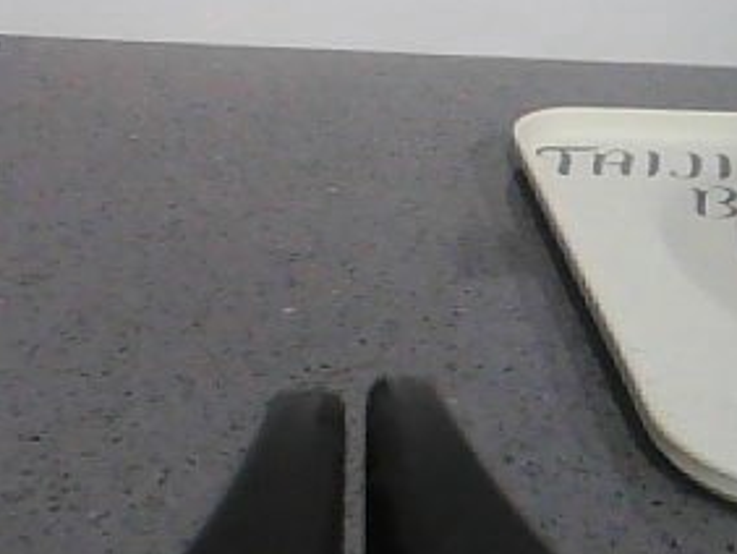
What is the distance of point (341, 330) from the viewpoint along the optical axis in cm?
39.1

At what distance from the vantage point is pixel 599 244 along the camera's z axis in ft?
1.505

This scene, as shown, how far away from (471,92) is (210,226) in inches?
7.89

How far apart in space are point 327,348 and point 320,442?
0.910ft

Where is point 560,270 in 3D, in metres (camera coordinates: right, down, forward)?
(0.065, -0.002, 0.442)

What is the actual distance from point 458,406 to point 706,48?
39.7 centimetres

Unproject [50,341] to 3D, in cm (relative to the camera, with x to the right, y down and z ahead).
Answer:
(-9.1, 1.8, 37.3)

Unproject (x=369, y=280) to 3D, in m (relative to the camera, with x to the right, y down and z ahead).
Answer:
(0.000, 0.001, 0.422)

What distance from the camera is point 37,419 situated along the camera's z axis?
0.336 metres

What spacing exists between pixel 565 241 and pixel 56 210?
0.178 meters

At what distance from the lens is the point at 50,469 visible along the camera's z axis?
0.317 metres

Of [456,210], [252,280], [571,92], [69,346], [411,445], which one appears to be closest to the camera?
[411,445]

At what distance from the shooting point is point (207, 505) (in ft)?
1.011

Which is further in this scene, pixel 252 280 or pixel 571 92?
pixel 571 92

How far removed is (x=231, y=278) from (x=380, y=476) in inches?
12.57

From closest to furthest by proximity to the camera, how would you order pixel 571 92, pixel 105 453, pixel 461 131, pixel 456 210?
pixel 105 453, pixel 456 210, pixel 461 131, pixel 571 92

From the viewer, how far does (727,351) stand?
0.397m

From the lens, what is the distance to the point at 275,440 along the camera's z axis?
0.105 metres

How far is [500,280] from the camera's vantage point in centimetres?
43.0

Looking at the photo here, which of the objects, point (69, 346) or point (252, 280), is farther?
point (252, 280)

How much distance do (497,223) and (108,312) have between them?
0.154 meters

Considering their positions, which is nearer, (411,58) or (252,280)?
(252,280)

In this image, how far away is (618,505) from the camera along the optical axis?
1.050 ft
